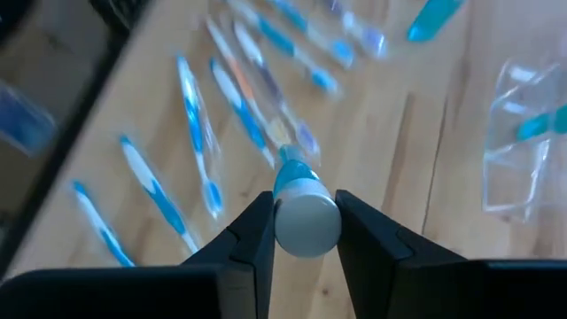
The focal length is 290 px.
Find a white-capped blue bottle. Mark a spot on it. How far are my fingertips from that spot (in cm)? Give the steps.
Where the fingertips would meet: pixel (310, 205), depth ≈ 10.9 cm
White-capped blue bottle: pixel (304, 213), depth ≈ 8.5 cm
Forward = object depth − fingertip depth = 8.5 − 10.9 = -2.4 cm
Right of the fingertips ≈ -0.4 cm
Down from the fingertips ≈ -0.2 cm
Total distance = √(forward² + right² + down²) = √((-2.4)² + (-0.4)² + (-0.2)²) = 2.4 cm
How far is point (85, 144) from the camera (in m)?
0.285
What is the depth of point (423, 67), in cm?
32.8
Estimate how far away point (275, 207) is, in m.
0.088
